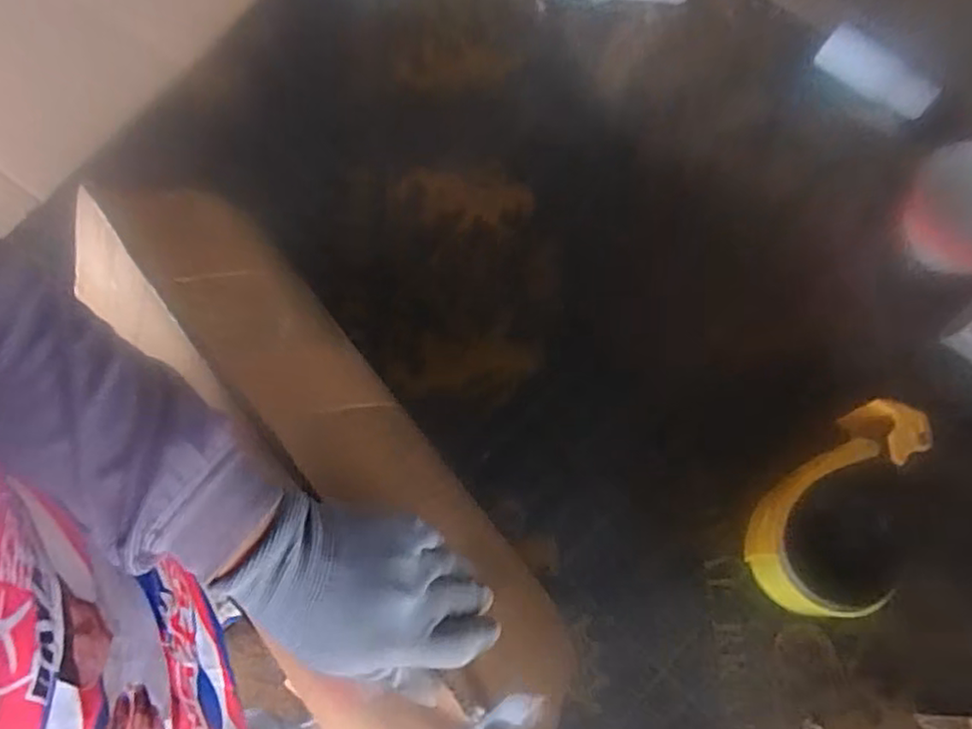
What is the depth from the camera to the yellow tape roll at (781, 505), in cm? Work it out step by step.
Opposite edges: (874, 399), (812, 620)
True size across the line of sight ≈ 17.4 cm
Apparent size = √((874 − 812)² + (620 − 399)²) = 230 px
Focal length ≈ 650 px
Distance = focal length × true size ÷ apparent size = 650 × 17.4 ÷ 230 = 49.2 cm
